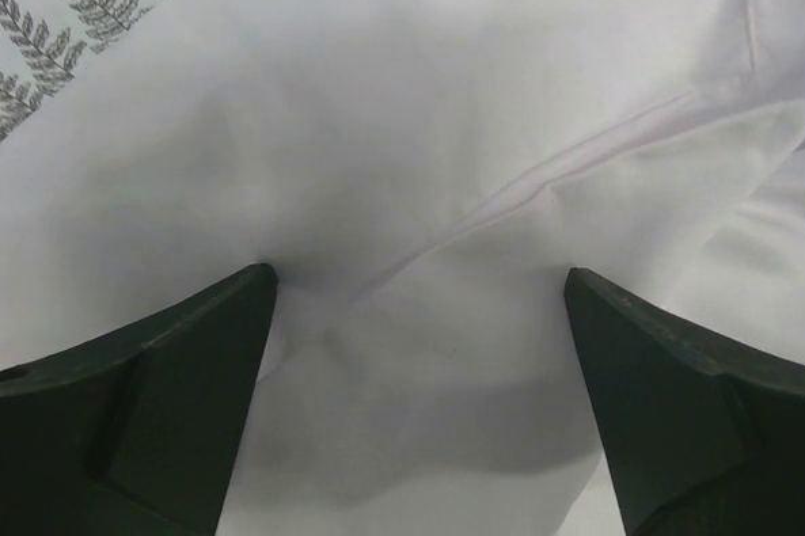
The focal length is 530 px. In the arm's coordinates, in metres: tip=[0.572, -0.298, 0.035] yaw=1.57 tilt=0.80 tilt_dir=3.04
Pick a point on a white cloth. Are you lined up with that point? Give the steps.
White cloth: at (429, 98)
Where the gripper would land if lowered vertically: (416, 275)
Gap right in the picture ≈ 0.003 m
Gap up in the picture ≈ 0.051 m
Picture right, in the arm's axes = (cos(yaw), sin(yaw)) = (cos(1.57), sin(1.57)) = (0.001, 1.000)
Picture up, in the arm's axes = (-sin(yaw), cos(yaw)) = (-1.000, 0.001)
Move = gap right × picture right + gap up × picture up = 0.003 × (0.001, 1.000) + 0.051 × (-1.000, 0.001) = (-0.051, 0.003) m
Goal = tip + move = (0.572, -0.298) + (-0.051, 0.003) = (0.521, -0.295) m
Length of the move = √((-0.051)² + 0.003²) = 0.051 m
Lined up (within 0.02 m)? 0.051 ≥ 0.02, so no
